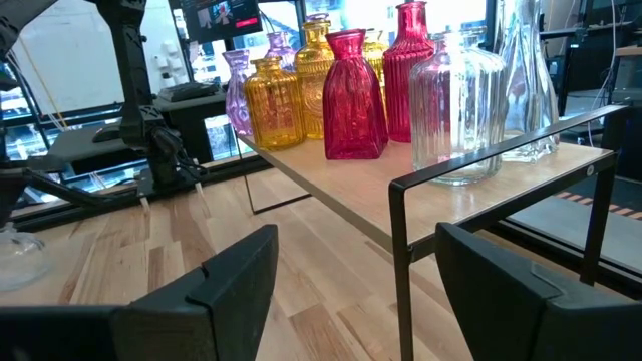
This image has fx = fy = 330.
<question>Depth of pixel <111, 103> from the viewer? Round it. Tell me briefly.</question>
<answer>About 279 cm.</answer>
<question>What's the spatial distance between pixel <111, 103> and pixel <335, 93>? Round it. Tell me briefly.</question>
<answer>319 cm</answer>
<question>pixel <581, 148> further than 10 cm from cam
(yes/no)</question>
<answer>yes</answer>
<question>Between pixel <105, 103> and pixel <325, 253>, what's the distance? Round it. Tell me briefly.</question>
<answer>approx 313 cm</answer>
